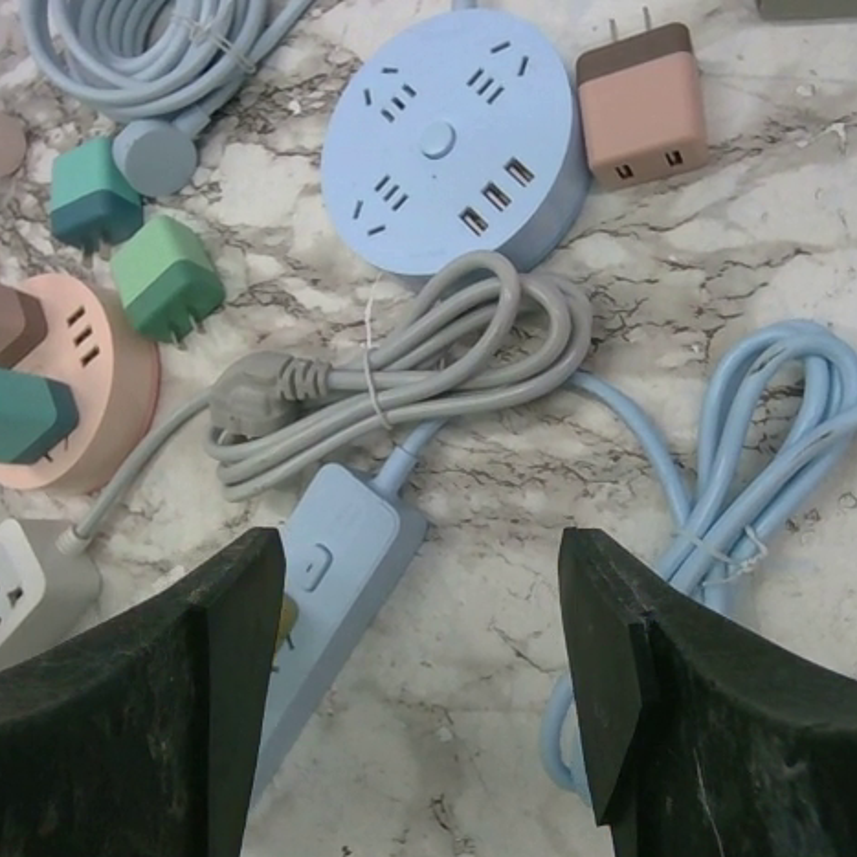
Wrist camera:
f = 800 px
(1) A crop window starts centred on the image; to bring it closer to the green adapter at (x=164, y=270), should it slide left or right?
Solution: left
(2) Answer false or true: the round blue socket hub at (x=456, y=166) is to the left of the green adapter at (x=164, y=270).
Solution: false
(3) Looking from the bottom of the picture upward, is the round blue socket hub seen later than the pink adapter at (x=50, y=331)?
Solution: yes
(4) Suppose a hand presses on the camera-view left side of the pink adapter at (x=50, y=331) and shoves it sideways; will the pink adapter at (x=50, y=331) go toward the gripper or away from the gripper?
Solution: toward the gripper
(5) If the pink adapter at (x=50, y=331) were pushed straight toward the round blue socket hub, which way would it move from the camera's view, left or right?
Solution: right
